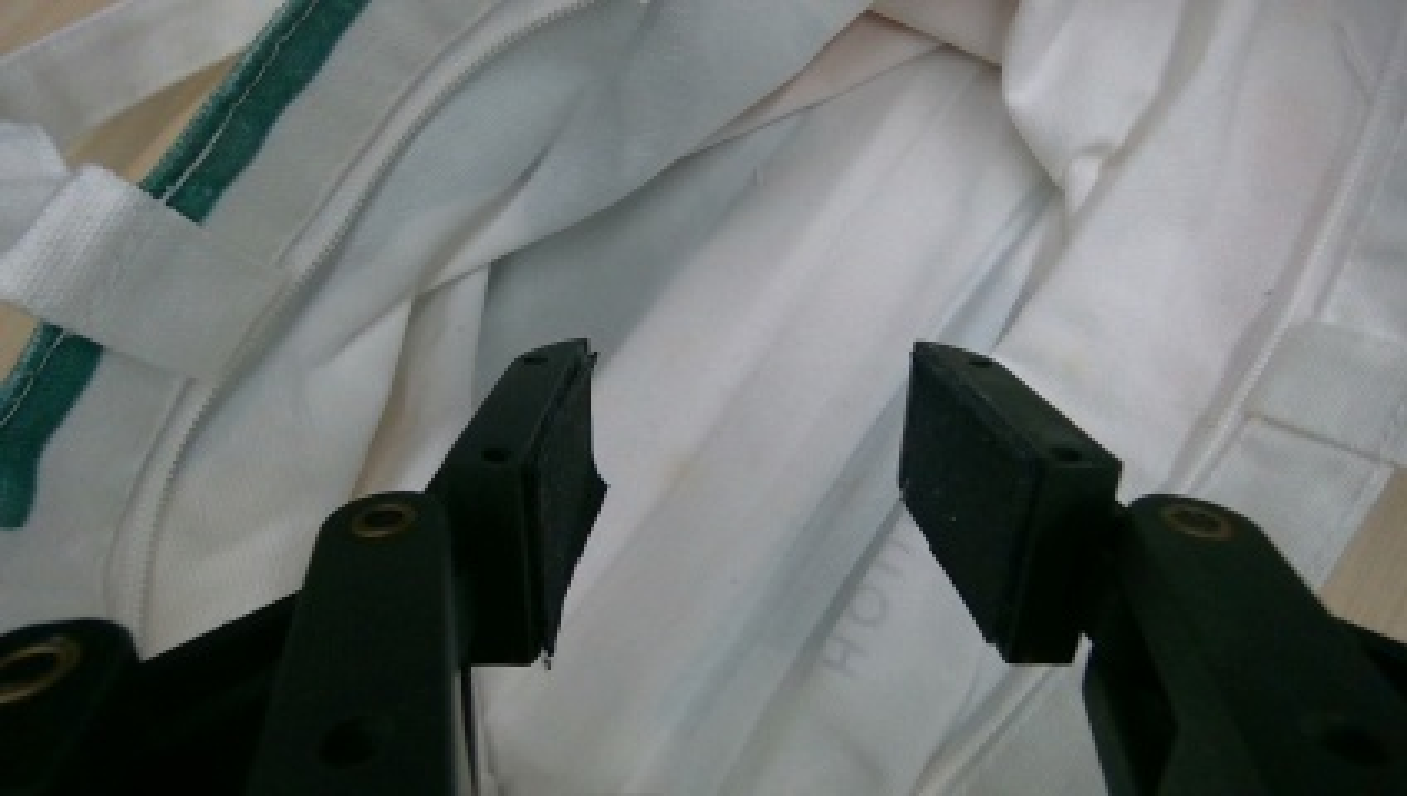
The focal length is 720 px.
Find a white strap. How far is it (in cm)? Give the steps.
Pixel: (114, 270)
Opposite edges: (100, 341), (176, 212)
Apparent size = sqrt((176 - 100)**2 + (341 - 212)**2) = 150 px
True size ~ 2.3 cm
Depth = focal length * true size / apparent size = 720 * 2.3 / 150 = 11.0 cm
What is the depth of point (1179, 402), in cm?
16.5
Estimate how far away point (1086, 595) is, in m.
0.079
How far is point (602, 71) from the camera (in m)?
0.164
